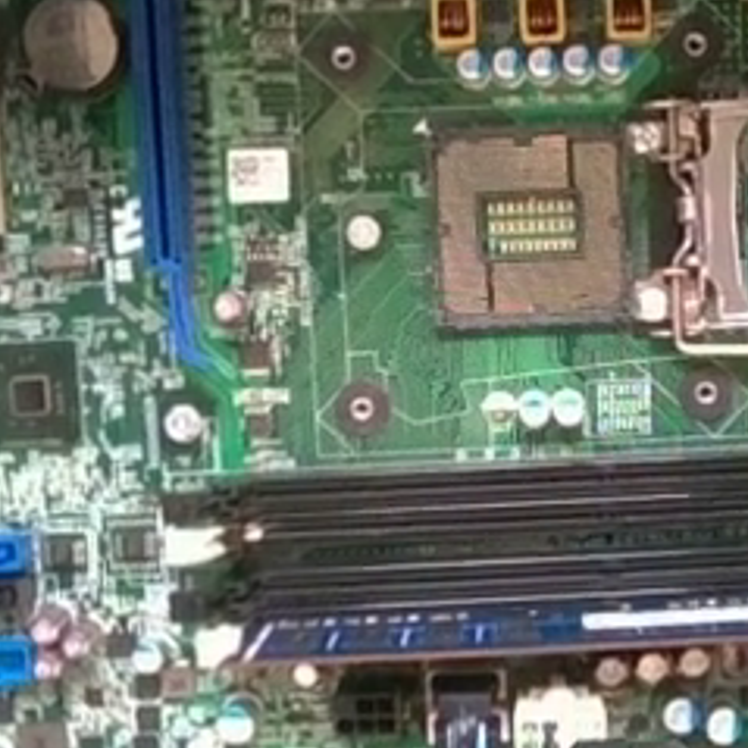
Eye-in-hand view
**If I add a logo on one half, which half makes it overlap the open processor socket at pixel (533, 226), right or left?**
right

**Which way should the wrist camera pan, right or left, to bring the open processor socket at pixel (533, 226) to the middle of the image?**
right

